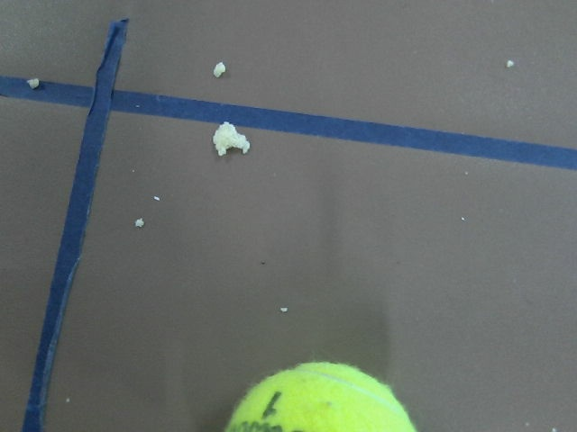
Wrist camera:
- Which is the closer of the two, the ball near (321, 400) or the spot at pixel (162, 38)?
- The ball near (321, 400).
- Find the distance between the spot at pixel (203, 136) and the camera. Give it in centimeters.
- 19.1cm.
- How far away from the viewer does the spot at pixel (376, 274) sit? Give it in centimeters.
- 18.4cm.
- distance camera the spot at pixel (485, 366)
Give it in centimeters.
- 18.0cm.
- What's the distance from my viewpoint to the spot at pixel (22, 274)? Give it in centimeters.
- 18.2cm.
- Can you tell how far the spot at pixel (199, 234) is from the camera? Give it in centimeters.
- 18.6cm.
- Please tell me the depth of the spot at pixel (197, 194) as seen from the camera. Give it in centimeters.
- 18.8cm.
